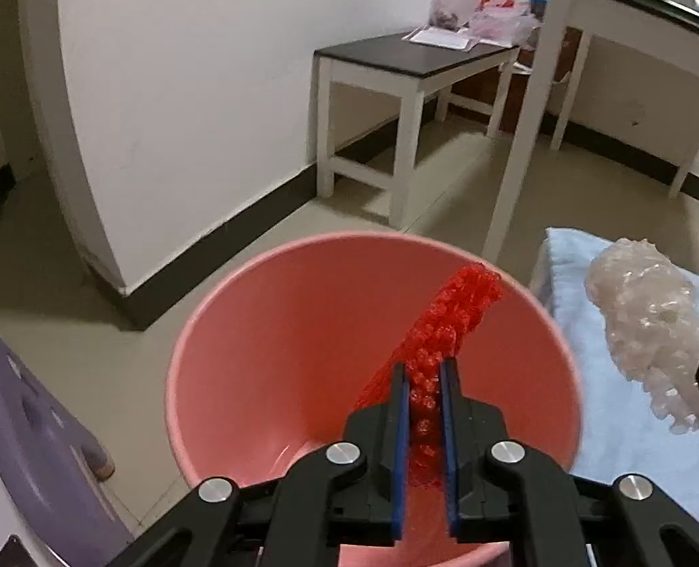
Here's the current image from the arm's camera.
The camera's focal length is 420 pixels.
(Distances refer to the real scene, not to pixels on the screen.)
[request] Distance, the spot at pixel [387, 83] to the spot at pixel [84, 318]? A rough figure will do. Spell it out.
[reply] Ninety-two centimetres
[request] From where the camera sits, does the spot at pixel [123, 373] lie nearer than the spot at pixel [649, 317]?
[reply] No
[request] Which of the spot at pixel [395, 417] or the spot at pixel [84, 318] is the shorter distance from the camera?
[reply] The spot at pixel [395, 417]
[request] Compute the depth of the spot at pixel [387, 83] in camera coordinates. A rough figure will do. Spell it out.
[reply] Eighty-eight centimetres
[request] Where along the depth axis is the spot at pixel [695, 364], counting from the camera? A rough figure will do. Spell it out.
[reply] Ten centimetres
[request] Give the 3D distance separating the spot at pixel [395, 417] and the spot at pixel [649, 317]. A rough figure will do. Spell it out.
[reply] Nine centimetres
